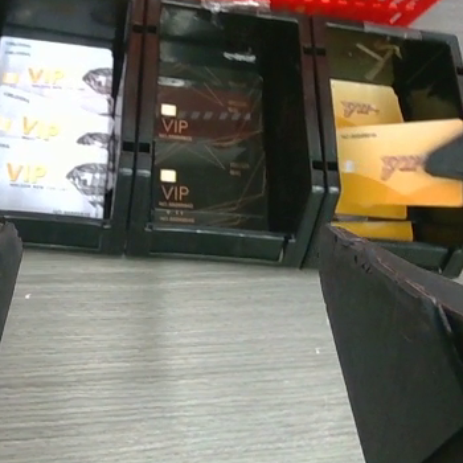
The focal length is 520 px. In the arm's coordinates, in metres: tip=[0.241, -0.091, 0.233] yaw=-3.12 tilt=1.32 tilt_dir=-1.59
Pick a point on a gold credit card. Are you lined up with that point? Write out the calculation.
Gold credit card: at (381, 156)
Going straight down, the gripper lands at: (113, 342)
Offset right in the image ≈ 0.170 m
Offset up in the image ≈ 0.113 m
Image right, in the arm's axes = (cos(yaw), sin(yaw)) = (cos(-3.12), sin(-3.12)) = (-1.000, -0.022)
Image up, in the arm's axes = (-sin(yaw), cos(yaw)) = (0.022, -1.000)
Move = offset right × image right + offset up × image up = 0.170 × (-1.000, -0.022) + 0.113 × (0.022, -1.000) = (-0.168, -0.117) m
Goal = tip + move = (0.241, -0.091) + (-0.168, -0.117) = (0.073, -0.208) m
Length of the move = √((-0.168)² + (-0.117)²) = 0.205 m
Lined up (within 0.02 m)? 0.205 ≥ 0.02, so no
